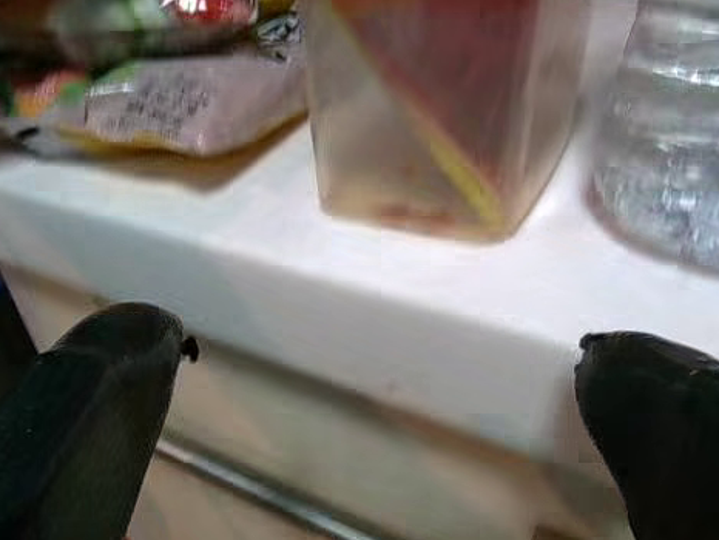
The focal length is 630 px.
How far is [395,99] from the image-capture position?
14.2cm

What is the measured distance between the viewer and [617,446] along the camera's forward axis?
3.62 inches

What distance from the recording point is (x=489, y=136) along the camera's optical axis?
0.449 feet

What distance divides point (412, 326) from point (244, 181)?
3.21 inches

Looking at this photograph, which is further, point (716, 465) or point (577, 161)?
point (577, 161)

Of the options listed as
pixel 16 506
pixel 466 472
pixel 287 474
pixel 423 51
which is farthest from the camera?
pixel 287 474

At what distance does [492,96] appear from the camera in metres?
0.132

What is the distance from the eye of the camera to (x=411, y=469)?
0.601 ft

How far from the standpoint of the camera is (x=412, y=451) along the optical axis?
17.8 centimetres

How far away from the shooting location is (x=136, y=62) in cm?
20.5

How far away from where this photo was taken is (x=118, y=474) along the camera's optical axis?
7.3 cm

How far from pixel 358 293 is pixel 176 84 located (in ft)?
0.317

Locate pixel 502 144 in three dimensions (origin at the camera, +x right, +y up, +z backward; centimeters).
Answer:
(3.0, 2.7, -13.7)

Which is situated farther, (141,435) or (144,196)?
(144,196)

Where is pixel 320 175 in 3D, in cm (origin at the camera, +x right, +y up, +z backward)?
(-1.1, 2.5, -16.6)

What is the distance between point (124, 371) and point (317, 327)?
87mm

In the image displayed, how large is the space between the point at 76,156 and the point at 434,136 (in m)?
0.147

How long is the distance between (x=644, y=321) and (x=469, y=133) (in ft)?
0.176

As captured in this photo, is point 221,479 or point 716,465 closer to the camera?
point 716,465

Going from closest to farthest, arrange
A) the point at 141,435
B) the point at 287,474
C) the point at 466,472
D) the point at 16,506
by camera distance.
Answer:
the point at 16,506
the point at 141,435
the point at 466,472
the point at 287,474

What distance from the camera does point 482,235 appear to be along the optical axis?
15.2 centimetres

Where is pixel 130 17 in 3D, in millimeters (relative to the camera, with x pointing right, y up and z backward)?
(-75, 82, -200)

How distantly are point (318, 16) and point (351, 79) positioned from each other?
0.015m
